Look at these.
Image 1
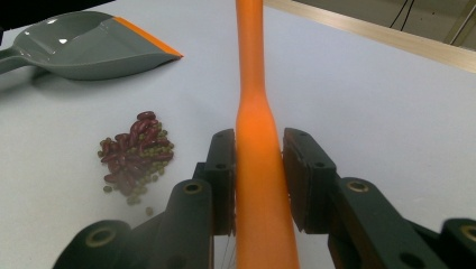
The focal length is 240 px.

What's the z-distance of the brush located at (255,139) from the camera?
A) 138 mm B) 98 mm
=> B) 98 mm
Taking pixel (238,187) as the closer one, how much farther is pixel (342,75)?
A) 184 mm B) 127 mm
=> A) 184 mm
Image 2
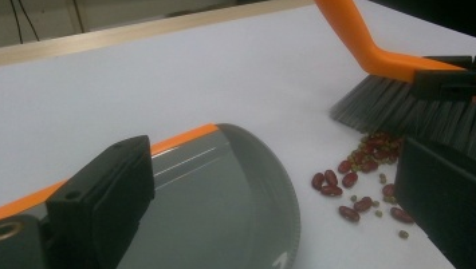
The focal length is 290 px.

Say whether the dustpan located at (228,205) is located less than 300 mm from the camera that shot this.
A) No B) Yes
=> B) Yes
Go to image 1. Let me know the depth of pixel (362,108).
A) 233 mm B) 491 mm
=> A) 233 mm
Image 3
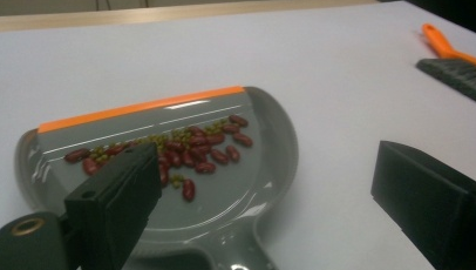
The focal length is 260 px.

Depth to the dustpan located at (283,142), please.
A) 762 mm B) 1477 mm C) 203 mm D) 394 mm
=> C) 203 mm
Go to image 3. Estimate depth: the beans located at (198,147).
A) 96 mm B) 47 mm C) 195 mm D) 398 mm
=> C) 195 mm
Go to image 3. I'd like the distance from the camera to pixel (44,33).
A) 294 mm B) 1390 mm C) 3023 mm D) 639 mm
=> A) 294 mm
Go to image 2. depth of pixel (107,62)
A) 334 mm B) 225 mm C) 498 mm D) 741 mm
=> A) 334 mm
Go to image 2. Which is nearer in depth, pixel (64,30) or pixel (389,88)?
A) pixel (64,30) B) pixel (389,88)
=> B) pixel (389,88)
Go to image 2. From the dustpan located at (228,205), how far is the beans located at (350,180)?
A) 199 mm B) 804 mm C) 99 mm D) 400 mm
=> C) 99 mm
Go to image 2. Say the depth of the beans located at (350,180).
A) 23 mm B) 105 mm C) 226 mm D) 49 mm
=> C) 226 mm
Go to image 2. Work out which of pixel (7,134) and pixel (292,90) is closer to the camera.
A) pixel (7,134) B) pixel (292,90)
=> A) pixel (7,134)
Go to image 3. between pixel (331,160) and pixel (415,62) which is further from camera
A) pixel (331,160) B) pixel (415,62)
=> B) pixel (415,62)
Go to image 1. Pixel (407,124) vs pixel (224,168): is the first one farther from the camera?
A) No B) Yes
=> B) Yes
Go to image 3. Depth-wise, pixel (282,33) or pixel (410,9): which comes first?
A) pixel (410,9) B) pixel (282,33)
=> B) pixel (282,33)
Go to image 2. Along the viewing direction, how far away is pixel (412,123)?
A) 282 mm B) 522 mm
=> A) 282 mm
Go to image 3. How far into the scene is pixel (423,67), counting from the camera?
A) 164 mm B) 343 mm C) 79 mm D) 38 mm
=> B) 343 mm
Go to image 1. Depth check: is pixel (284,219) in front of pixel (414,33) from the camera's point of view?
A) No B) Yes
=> B) Yes
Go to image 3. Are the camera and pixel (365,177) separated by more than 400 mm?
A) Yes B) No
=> B) No
